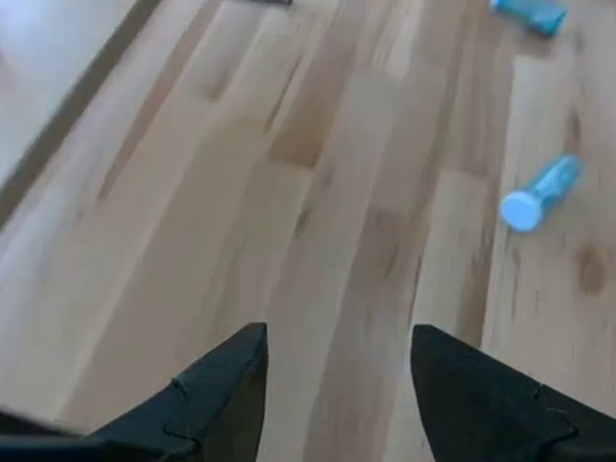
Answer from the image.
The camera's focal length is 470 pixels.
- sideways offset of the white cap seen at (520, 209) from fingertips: right by 13.1 centimeters
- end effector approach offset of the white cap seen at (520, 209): 20.6 centimeters
